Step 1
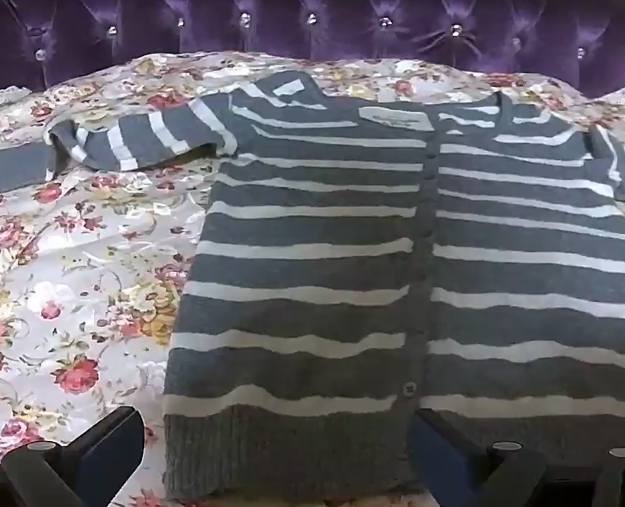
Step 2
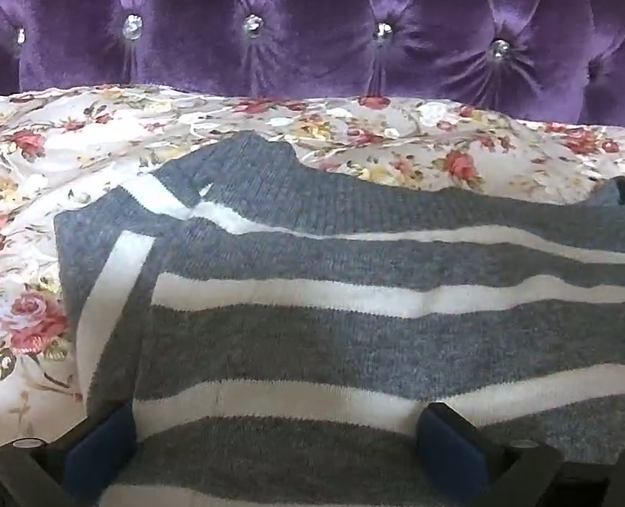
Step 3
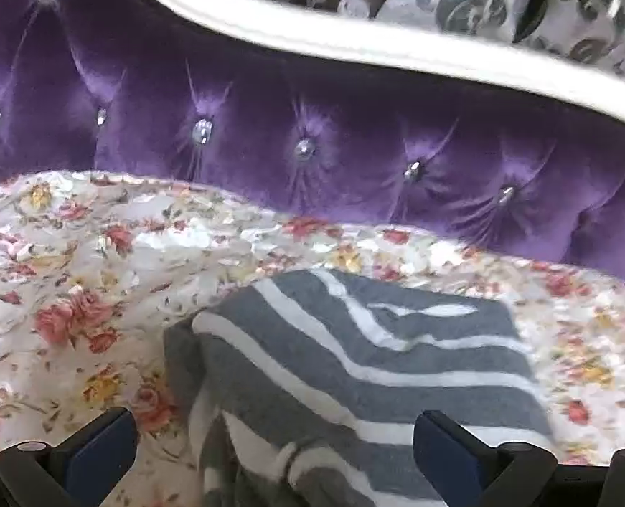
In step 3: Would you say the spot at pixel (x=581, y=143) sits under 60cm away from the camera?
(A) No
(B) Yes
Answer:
B
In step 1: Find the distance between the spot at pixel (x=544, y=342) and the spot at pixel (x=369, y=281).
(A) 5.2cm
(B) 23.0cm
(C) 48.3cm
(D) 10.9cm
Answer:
D
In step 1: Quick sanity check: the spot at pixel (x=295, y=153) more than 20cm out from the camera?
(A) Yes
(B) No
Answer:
A
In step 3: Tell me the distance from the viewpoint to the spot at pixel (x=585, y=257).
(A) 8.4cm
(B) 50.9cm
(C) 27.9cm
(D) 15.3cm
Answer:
B
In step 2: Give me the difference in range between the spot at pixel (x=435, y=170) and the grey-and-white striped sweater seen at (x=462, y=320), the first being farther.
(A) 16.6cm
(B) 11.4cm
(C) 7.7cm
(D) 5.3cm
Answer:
B
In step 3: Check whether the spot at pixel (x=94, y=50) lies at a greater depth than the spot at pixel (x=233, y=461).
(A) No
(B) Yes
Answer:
B
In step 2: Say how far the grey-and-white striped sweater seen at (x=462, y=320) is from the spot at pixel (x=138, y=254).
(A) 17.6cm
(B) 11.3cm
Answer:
B
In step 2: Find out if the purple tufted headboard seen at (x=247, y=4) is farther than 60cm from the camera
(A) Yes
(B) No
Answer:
B
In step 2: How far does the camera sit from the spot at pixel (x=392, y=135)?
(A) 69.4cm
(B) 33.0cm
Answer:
B
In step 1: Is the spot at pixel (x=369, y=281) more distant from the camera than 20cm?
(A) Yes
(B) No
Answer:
A
